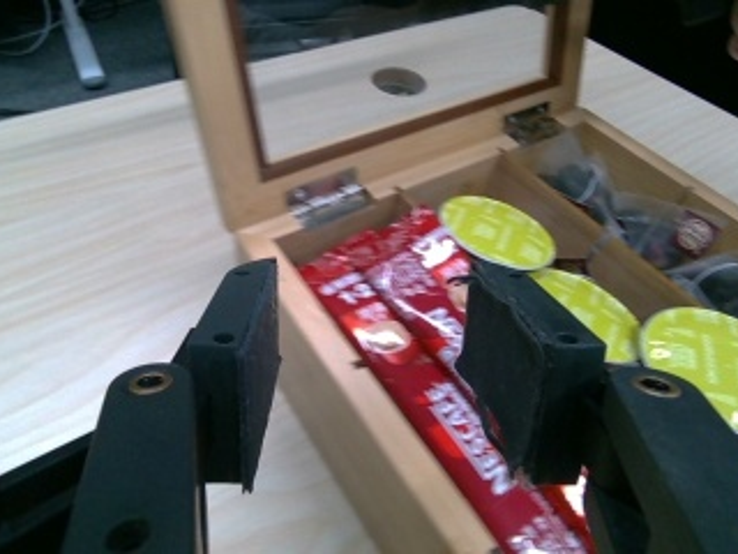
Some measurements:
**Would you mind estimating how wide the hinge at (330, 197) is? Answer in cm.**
1.8 cm.

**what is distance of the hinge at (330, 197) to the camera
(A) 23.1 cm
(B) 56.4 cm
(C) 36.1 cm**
A

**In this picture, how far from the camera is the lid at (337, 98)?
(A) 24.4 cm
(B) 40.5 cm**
A

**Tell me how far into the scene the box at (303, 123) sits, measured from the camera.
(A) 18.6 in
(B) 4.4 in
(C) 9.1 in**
C

